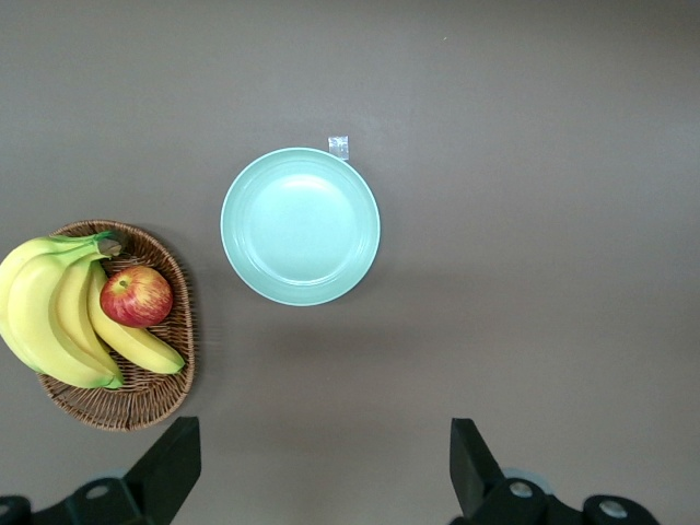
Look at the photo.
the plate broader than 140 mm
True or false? true
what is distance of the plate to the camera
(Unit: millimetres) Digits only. 549
